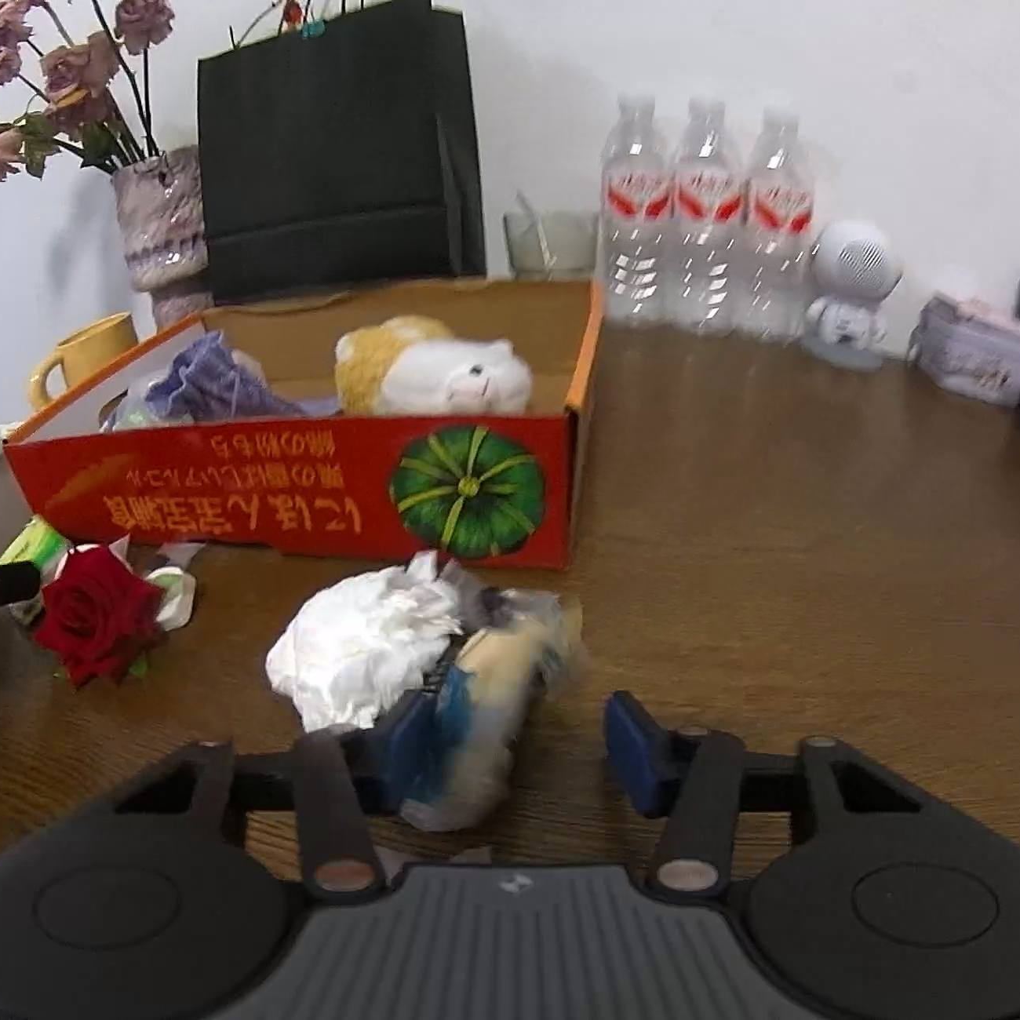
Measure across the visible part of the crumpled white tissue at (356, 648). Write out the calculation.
Actual size ≈ 6.2 cm
Edge pixels: (293, 701), (440, 580)
Size in the image = sqrt((440 - 293)^2 + (701 - 580)^2) = 190 px
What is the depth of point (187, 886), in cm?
4.8
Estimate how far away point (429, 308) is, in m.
0.392
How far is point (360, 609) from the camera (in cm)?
17.7
